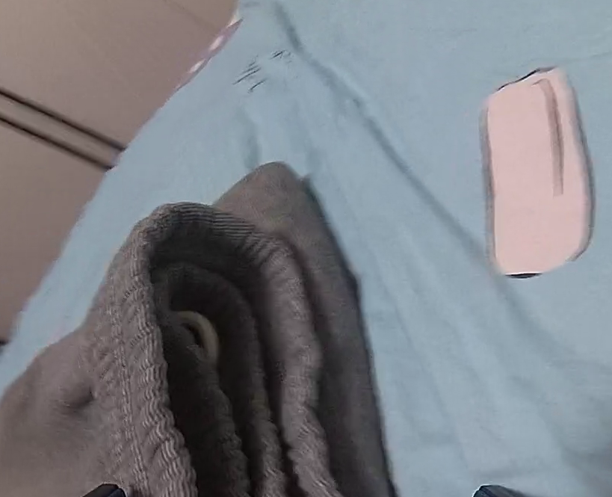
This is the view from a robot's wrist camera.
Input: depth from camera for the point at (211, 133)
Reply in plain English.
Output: The depth is 45.3 centimetres.
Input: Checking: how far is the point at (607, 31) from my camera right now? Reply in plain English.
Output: Depth: 18.1 centimetres.
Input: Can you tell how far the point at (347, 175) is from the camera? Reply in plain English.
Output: It's 26.1 centimetres away.
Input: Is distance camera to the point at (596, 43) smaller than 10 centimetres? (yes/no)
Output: No.
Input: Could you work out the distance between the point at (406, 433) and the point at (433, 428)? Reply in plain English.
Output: ~1.0 centimetres
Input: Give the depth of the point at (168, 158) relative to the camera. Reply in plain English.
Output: It's 52.6 centimetres away.
